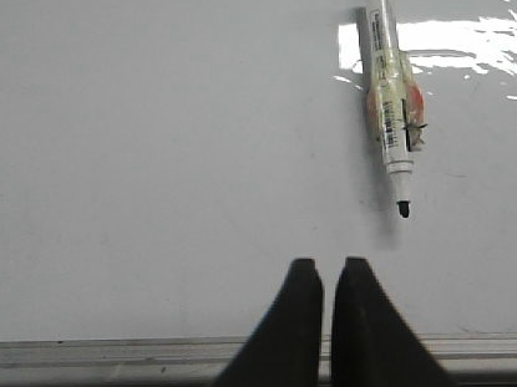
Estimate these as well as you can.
<question>Is the white marker at 394,96 left or right of the robot hand?
A) left
B) right</question>
<answer>B) right</answer>
<question>find the forward offset of the white marker at 394,96 from the fingertips along the tool axis
A) 1.1 inches
B) 7.6 inches
C) 2.0 inches
D) 3.9 inches</question>
<answer>B) 7.6 inches</answer>
